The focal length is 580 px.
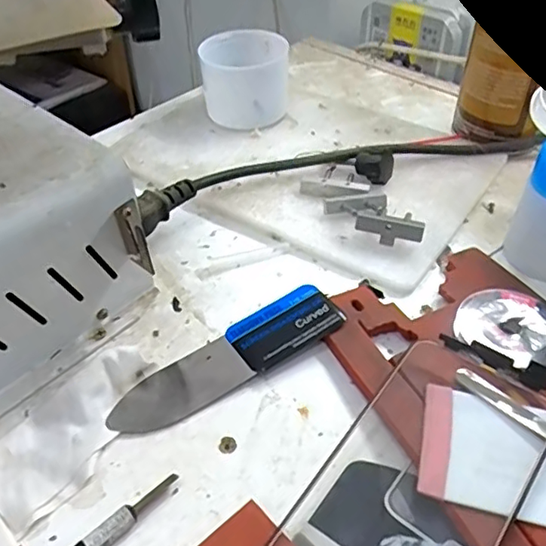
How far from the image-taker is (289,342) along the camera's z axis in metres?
0.280

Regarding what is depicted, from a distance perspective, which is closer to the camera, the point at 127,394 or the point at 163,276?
the point at 127,394

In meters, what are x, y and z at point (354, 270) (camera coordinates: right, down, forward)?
(0.045, -0.001, 0.320)

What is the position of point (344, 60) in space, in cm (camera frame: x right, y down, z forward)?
(6.4, -19.0, 51.5)

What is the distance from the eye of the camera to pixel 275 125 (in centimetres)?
42.0

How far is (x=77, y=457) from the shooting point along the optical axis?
0.791 feet

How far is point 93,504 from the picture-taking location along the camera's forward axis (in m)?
0.230

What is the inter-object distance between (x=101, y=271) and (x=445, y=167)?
9.32 inches

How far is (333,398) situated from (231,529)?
75 millimetres

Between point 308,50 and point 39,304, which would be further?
point 308,50

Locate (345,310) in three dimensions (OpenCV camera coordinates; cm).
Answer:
(3.6, 1.9, 29.1)

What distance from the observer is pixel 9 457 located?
240mm

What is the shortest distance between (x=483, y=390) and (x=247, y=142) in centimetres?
24.1

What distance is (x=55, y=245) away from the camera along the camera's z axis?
0.247 meters

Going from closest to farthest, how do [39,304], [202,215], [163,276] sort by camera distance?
[39,304], [163,276], [202,215]

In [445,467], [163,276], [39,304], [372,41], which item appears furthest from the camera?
[372,41]

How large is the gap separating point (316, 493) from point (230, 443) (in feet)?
0.145

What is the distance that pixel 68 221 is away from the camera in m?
0.246

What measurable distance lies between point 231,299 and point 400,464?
12.3 cm

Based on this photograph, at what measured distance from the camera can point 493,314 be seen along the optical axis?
0.275 m

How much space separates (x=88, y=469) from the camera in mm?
238

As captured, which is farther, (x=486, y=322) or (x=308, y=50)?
(x=308, y=50)

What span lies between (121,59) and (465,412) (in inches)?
40.87
